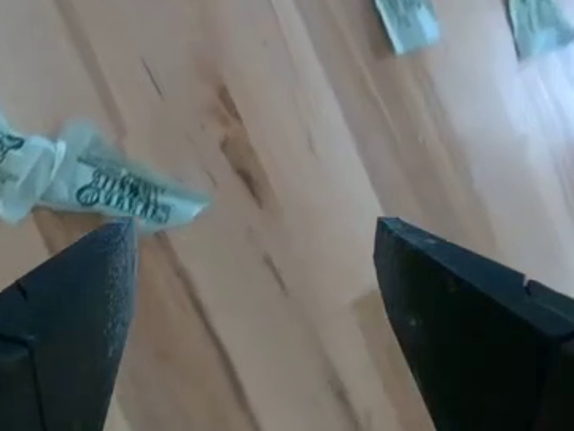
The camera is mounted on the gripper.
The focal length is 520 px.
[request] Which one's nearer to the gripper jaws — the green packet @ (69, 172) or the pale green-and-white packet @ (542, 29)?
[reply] green packet
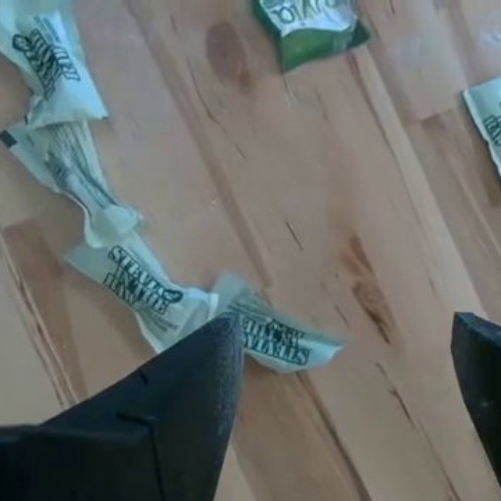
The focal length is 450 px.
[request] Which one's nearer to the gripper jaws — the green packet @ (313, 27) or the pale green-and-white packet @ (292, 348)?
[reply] pale green-and-white packet
